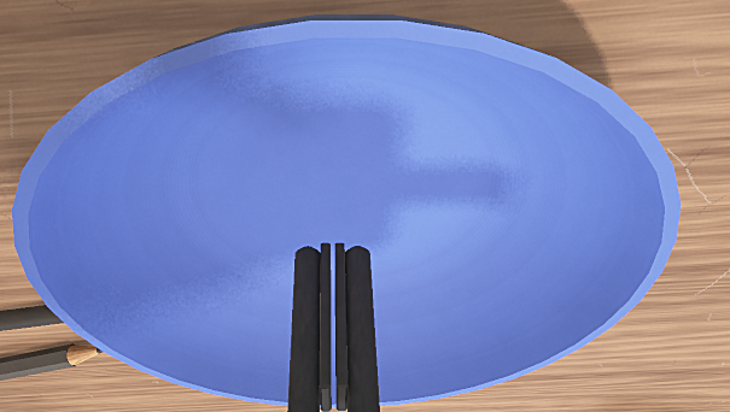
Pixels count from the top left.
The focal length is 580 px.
1. Tell me the distance from the camera to point x=636, y=80. Answer in m.
0.138 m
2. What is the direct line distance between point x=491, y=145 and the bowl near x=350, y=153? Answer in m.
0.035 m
3. What's the depth to the bowl near x=350, y=153? Answer in m.
0.147 m
4. Where along the depth axis is point x=87, y=357, counting from the camera? Answer in m.
0.221 m
5. Point x=491, y=145 is how far from the camera? Answer in m.
0.146 m
